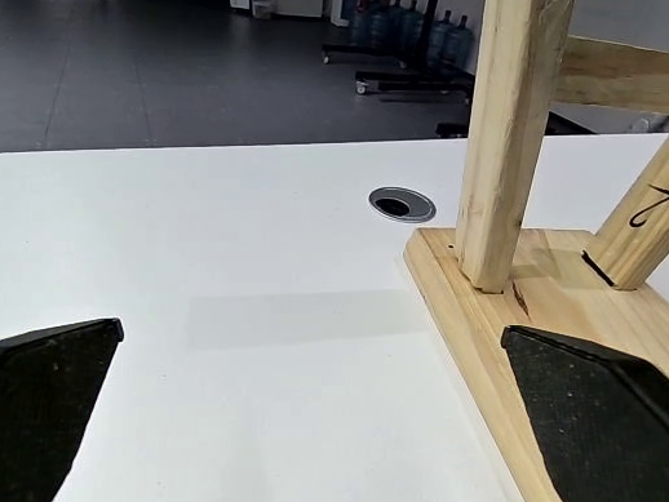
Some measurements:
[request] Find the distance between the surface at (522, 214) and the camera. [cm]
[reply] 20.0 cm
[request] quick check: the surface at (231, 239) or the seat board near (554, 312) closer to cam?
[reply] The seat board near (554, 312)
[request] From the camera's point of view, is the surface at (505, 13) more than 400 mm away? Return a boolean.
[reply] False
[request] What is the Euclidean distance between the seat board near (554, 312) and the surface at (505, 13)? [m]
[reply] 0.148 m
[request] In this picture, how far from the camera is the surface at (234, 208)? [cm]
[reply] 31.2 cm
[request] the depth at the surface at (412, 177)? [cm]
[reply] 40.1 cm
